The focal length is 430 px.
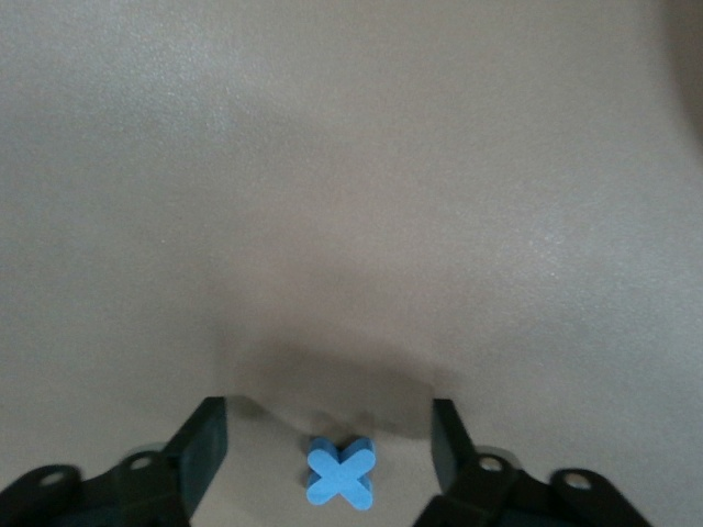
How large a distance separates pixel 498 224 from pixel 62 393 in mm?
169

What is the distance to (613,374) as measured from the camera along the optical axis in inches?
5.91

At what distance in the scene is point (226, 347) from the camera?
152 mm

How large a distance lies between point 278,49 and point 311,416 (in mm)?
126

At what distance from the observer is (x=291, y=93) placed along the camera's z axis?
138 millimetres

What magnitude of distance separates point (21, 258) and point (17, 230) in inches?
0.40

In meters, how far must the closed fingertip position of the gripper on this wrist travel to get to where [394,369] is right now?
0.04

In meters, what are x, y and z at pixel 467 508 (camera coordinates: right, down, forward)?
(0.023, 0.049, 0.086)

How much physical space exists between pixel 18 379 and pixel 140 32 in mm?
131

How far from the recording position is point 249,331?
15.1 centimetres

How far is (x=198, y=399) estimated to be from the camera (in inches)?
6.12

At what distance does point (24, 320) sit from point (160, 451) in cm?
8.3

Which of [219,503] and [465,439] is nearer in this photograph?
[465,439]

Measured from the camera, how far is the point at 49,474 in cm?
10.1

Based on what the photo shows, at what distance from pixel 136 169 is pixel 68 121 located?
0.03 metres

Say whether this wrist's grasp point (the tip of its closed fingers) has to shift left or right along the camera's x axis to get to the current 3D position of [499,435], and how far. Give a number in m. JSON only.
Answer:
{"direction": "right", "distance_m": 0.063}

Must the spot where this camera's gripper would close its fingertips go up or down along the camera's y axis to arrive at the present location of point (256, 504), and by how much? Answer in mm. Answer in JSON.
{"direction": "down", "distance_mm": 28}

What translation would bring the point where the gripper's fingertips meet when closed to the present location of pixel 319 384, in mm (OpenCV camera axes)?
(-3, -20, -11)

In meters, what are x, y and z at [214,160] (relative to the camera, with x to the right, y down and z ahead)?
(-0.047, -0.036, 0.142)

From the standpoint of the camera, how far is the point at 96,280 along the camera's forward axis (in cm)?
15.0

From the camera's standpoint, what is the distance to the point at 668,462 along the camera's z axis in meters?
0.15

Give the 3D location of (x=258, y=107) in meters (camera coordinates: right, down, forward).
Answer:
(-0.032, -0.053, 0.139)

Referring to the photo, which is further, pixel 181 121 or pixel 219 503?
pixel 219 503

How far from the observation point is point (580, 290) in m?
0.15
